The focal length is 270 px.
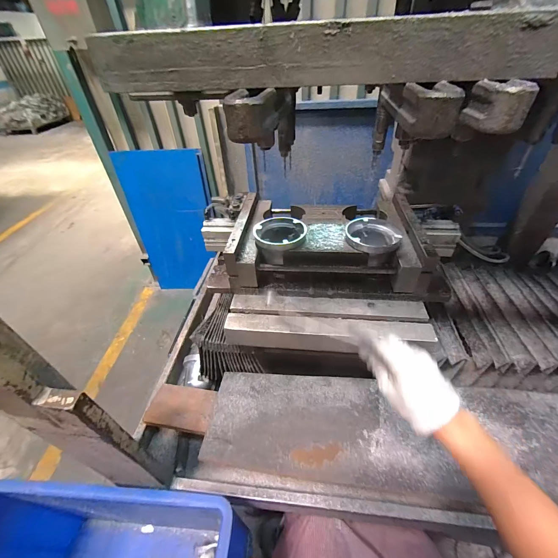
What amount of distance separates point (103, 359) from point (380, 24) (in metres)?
1.606

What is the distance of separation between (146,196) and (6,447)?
3.808 feet

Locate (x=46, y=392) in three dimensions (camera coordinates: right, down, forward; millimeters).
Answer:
(-240, 117, 283)

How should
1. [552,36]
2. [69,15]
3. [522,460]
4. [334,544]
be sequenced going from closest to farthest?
[552,36]
[522,460]
[334,544]
[69,15]

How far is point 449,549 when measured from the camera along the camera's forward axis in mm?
850

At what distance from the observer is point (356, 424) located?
49.0 cm

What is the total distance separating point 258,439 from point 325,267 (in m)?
0.319

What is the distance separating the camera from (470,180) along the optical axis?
652mm

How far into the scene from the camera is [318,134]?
0.915 meters

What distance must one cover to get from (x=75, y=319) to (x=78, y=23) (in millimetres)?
1309

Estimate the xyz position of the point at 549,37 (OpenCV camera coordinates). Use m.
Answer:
(0.186, -0.166, 0.188)

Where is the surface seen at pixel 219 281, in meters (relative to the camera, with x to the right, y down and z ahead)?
(-0.114, 0.004, 0.523)

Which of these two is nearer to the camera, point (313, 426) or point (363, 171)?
point (313, 426)

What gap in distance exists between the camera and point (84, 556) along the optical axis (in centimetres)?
54.9

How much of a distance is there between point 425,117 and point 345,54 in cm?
7.9

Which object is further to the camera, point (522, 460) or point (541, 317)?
point (541, 317)

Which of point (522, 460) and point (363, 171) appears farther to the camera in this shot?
point (363, 171)

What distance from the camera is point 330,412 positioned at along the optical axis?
0.507 meters

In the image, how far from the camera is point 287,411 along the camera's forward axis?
0.511m

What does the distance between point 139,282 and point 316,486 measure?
165.9 cm

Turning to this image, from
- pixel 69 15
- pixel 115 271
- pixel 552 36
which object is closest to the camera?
pixel 552 36

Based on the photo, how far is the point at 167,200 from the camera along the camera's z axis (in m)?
1.410

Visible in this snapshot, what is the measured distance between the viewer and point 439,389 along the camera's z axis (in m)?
0.319
